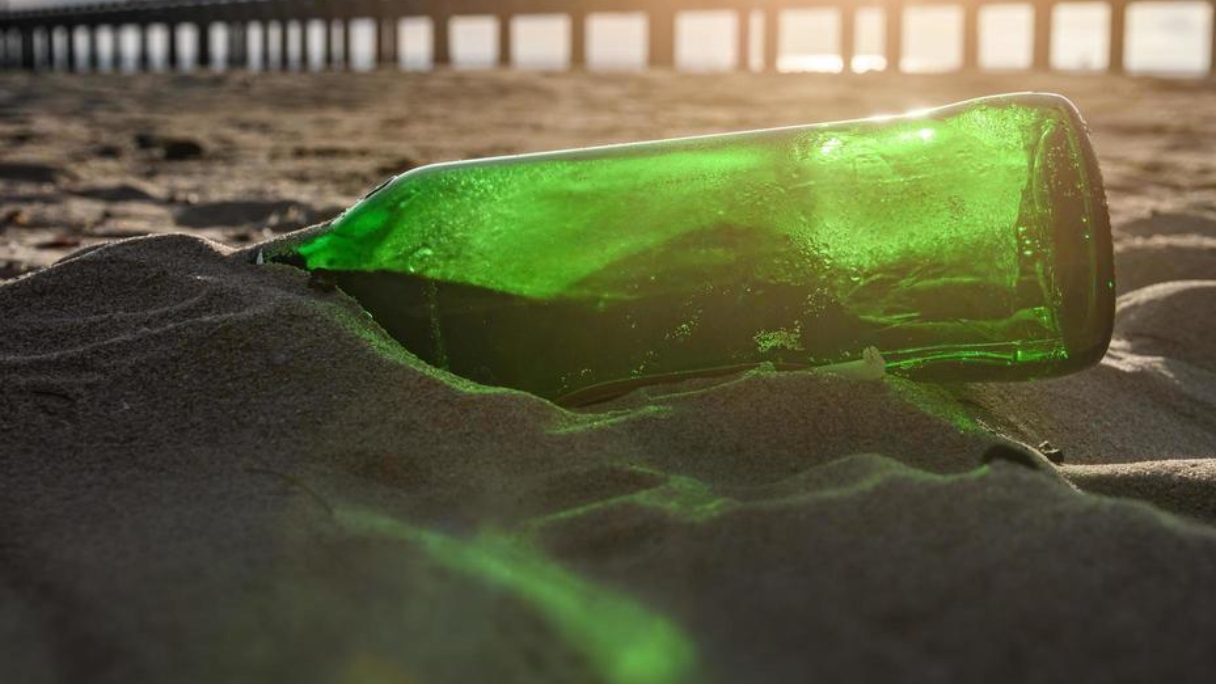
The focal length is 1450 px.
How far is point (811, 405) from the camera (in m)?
0.357
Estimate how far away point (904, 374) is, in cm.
37.6
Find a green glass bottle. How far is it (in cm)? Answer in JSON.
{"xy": [748, 250], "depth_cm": 37.6}
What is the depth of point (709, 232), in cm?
37.7
